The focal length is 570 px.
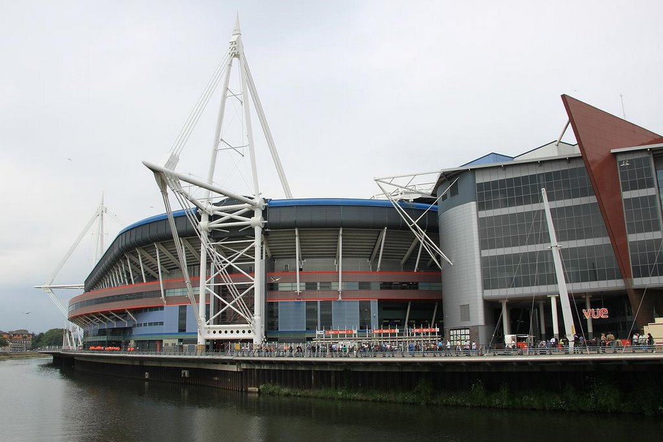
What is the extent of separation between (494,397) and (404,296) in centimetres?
3124

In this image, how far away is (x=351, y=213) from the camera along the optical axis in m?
67.8

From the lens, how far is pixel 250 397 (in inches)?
1948

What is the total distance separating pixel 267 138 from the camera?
69.6m

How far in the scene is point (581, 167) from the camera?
51531 mm

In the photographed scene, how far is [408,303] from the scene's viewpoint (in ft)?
236

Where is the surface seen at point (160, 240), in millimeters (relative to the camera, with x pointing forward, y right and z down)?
(76188, -22699, 2575)

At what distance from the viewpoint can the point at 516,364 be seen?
128ft

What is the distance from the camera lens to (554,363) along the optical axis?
37.5m

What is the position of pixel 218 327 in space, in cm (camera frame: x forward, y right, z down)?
(6191, -1217, 1151)

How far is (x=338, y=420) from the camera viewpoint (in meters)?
37.4

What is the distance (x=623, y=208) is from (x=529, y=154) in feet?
38.3

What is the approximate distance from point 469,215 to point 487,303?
8551 mm

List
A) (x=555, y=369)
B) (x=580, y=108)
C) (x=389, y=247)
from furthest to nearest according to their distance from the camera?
(x=389, y=247), (x=580, y=108), (x=555, y=369)

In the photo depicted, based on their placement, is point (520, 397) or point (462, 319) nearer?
point (520, 397)

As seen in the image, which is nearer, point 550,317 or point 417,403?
point 417,403

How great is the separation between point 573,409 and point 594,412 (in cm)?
122

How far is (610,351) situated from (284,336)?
4138 centimetres

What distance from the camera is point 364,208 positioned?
2680 inches

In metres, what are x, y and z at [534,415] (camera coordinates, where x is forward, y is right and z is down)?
(36.56, 12.91, 12.36)

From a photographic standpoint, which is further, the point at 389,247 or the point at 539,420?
the point at 389,247

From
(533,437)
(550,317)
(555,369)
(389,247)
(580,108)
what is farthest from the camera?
(389,247)

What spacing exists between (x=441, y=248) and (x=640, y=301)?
774 inches
